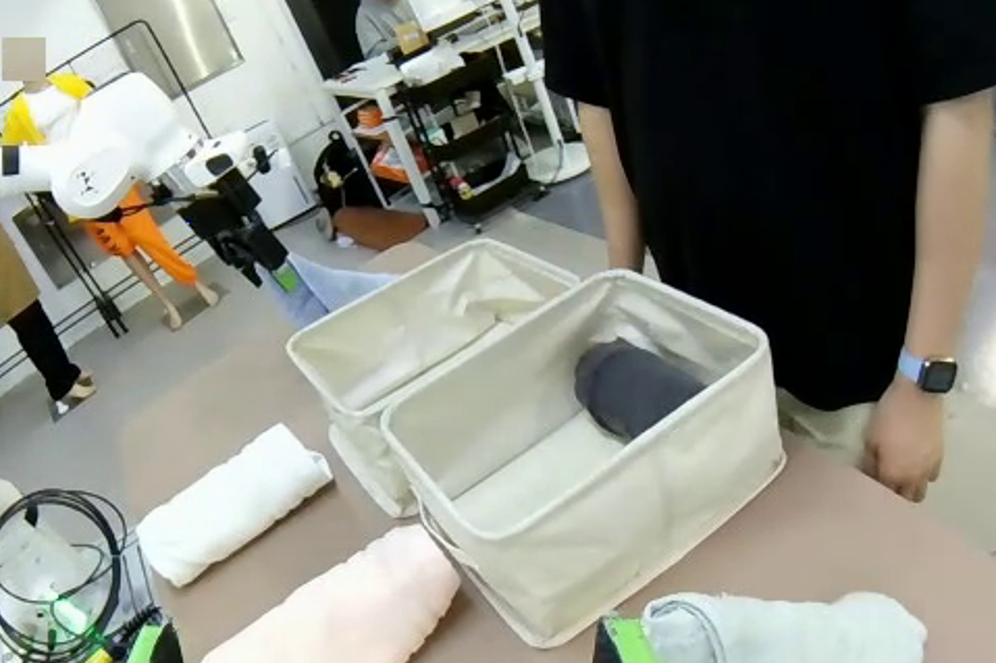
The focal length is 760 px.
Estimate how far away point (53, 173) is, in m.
0.783
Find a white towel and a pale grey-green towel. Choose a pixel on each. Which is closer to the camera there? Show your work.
White towel: pixel (233, 499), depth ≈ 79.2 cm
Pale grey-green towel: pixel (791, 659), depth ≈ 34.9 cm
Compare the depths: 34.9 < 79.2
Closer to the camera: pale grey-green towel
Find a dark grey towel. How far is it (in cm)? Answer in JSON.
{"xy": [635, 385], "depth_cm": 65.1}
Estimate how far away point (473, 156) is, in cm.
336.2
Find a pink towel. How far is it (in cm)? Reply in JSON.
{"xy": [335, 632], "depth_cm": 58.6}
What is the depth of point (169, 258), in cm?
386.1
